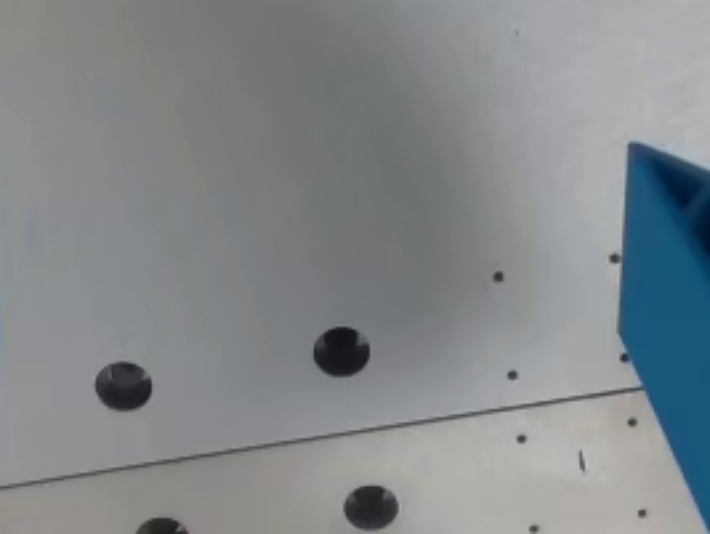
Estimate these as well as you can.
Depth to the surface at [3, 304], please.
roughly 49.9 centimetres
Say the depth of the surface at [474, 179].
roughly 48.6 centimetres
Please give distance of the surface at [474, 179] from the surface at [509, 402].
roughly 8.1 centimetres
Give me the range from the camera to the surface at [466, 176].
roughly 48.5 centimetres
